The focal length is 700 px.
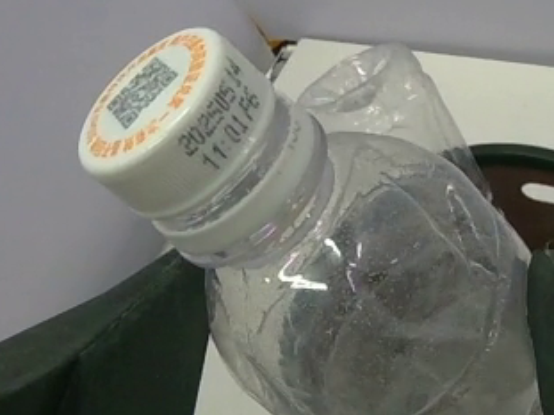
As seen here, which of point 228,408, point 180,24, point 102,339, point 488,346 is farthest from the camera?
point 180,24

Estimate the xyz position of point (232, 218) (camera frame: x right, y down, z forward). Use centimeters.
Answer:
(-0.7, 0.2, 11.6)

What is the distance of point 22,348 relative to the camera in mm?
96

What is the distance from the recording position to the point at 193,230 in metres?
0.12

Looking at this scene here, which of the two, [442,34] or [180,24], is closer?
[442,34]

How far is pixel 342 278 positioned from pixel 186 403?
0.04 metres

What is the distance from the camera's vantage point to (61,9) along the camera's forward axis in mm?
699

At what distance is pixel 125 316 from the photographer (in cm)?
10.5

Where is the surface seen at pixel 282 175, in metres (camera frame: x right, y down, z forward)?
(0.001, -0.005, 0.117)

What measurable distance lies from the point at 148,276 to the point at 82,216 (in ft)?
2.19

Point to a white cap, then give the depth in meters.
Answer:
[173,116], 0.106 meters

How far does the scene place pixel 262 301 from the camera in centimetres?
12.7

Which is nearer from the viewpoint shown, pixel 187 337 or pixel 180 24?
pixel 187 337

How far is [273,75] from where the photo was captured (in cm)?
88.9

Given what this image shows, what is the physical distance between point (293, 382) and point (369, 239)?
3.0 centimetres

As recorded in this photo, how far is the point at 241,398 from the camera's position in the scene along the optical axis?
0.64 metres

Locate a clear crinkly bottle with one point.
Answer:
(391, 341)

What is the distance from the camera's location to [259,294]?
127 mm

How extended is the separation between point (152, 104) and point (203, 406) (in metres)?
0.57
